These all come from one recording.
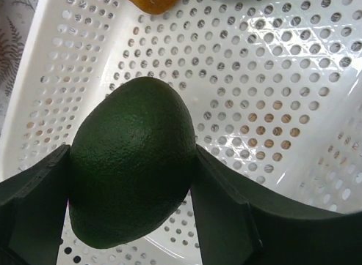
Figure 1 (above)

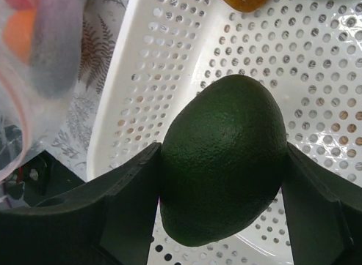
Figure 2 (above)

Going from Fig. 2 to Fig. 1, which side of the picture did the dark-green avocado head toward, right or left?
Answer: left
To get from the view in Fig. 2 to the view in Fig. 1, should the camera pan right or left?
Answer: right
